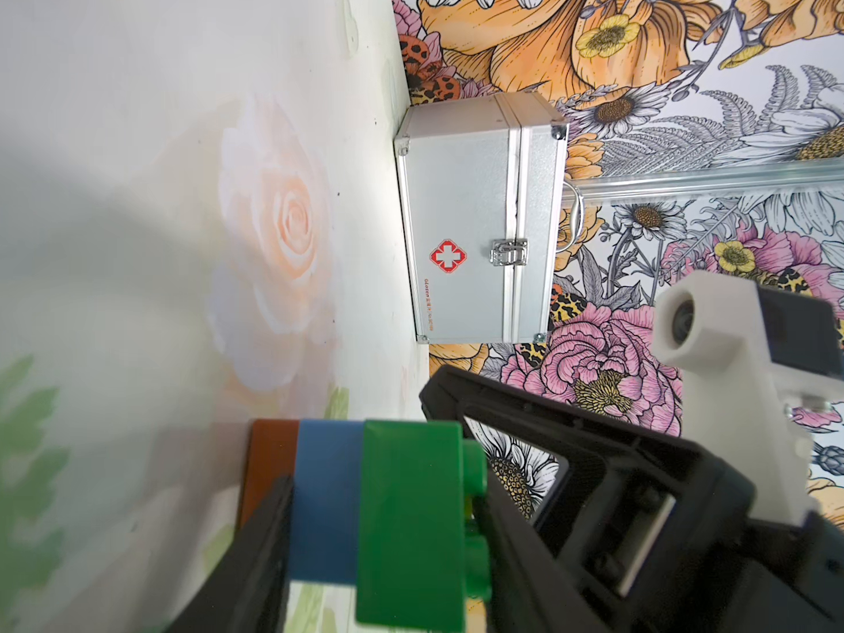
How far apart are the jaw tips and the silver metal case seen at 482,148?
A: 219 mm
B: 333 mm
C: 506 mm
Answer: B
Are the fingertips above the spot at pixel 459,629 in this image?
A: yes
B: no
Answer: A
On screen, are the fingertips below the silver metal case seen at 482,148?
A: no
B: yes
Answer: B
